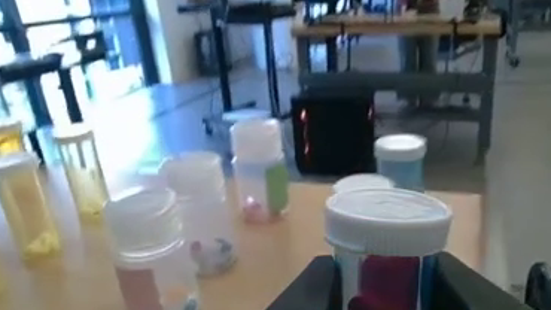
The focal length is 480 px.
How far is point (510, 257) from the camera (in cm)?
202.9
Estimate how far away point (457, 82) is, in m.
2.783
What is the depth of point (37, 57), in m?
2.437
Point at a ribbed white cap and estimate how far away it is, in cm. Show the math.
Position in the image: (191, 170)
Endpoints: (160, 178), (222, 173)
Span in the image = √((222 - 160)² + (178 - 173)²) = 62 px
Physical span ≈ 3.1 cm
Distance = focal length · physical span / span in the image = 480 · 3.1 / 62 = 24.0 cm
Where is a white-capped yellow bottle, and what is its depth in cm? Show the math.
Position in the image: (12, 167)
Endpoints: (9, 154), (39, 257)
Span in the image = √((39 - 9)² + (257 - 154)²) = 107 px
Physical span ≈ 6.3 cm
Distance = focal length · physical span / span in the image = 480 · 6.3 / 107 = 28.3 cm
